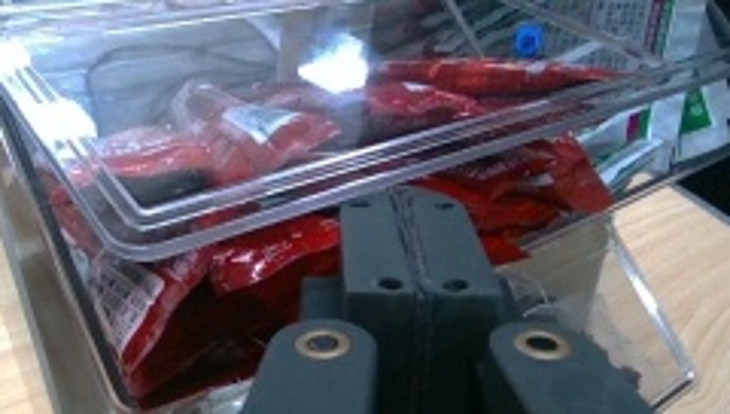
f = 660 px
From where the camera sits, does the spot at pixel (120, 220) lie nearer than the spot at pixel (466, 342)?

no

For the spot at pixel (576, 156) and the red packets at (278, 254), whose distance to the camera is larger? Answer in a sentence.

Between the spot at pixel (576, 156) and the red packets at (278, 254), the object deeper in the scene is the spot at pixel (576, 156).

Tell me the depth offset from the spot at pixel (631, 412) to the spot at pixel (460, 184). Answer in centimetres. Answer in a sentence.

From the camera, the spot at pixel (460, 184) is more distant than the spot at pixel (631, 412) by 9.4 centimeters.

